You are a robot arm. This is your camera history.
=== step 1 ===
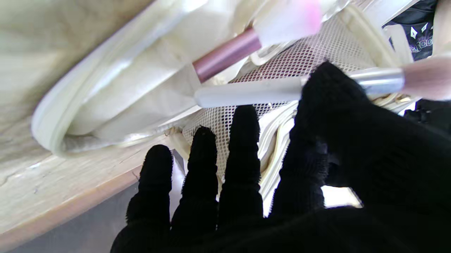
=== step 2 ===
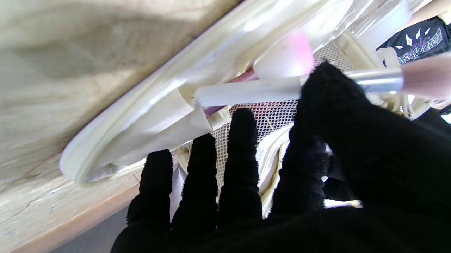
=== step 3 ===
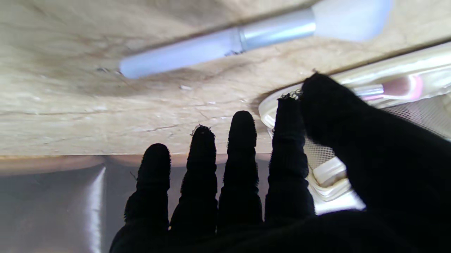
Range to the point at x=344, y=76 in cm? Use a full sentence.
From the lens, the point at x=344, y=76 is about 17.8 cm away.

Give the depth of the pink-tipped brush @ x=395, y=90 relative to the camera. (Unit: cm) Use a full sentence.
The distance from the camera to the pink-tipped brush @ x=395, y=90 comes out to 18.8 cm.

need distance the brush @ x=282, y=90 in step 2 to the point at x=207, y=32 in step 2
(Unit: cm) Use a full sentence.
The direct distance between the brush @ x=282, y=90 in step 2 and the point at x=207, y=32 in step 2 works out to 4.8 cm.

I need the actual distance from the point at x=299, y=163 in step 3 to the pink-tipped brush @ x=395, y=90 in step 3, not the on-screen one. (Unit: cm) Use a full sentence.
Taking depth into account, the point at x=299, y=163 in step 3 and the pink-tipped brush @ x=395, y=90 in step 3 are 15.6 cm apart.

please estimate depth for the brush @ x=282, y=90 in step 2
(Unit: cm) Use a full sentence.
The range from the camera to the brush @ x=282, y=90 in step 2 is 10.2 cm.

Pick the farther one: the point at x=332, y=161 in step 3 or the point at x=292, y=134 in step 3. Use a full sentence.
Of the point at x=332, y=161 in step 3 and the point at x=292, y=134 in step 3, the more distant from the viewpoint is the point at x=332, y=161 in step 3.

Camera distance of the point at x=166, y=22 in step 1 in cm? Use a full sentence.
Along the camera's viewing axis, the point at x=166, y=22 in step 1 is 7.6 cm out.

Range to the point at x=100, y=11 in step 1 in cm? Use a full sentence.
The depth at the point at x=100, y=11 in step 1 is 6.4 cm.

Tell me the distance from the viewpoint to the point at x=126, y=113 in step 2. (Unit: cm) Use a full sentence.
The depth of the point at x=126, y=113 in step 2 is 8.8 cm.

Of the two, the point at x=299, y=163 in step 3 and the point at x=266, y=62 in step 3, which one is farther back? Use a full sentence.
Of the point at x=299, y=163 in step 3 and the point at x=266, y=62 in step 3, the camera is farther from the point at x=266, y=62 in step 3.

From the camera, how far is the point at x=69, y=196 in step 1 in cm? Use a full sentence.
From where the picture was taken, the point at x=69, y=196 in step 1 is about 33.5 cm away.

